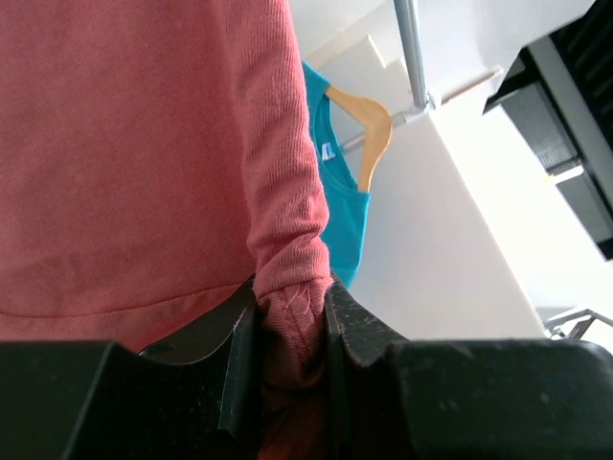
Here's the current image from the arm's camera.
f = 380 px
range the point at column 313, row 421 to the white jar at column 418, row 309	not visible
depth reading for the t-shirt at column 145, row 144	6.8 inches
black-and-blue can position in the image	black-and-blue can not found
